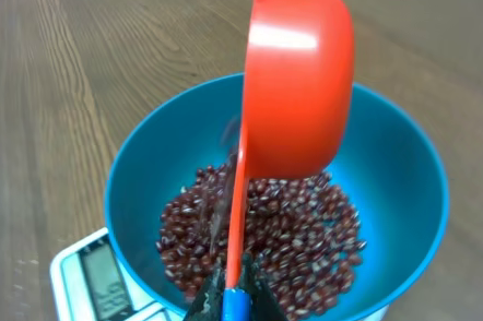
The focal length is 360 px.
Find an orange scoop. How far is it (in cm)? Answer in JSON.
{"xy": [298, 64], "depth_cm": 9.6}
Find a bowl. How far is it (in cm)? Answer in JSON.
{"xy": [386, 167], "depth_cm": 21.7}
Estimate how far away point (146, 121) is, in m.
0.212
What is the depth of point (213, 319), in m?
0.069
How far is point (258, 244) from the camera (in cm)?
21.4
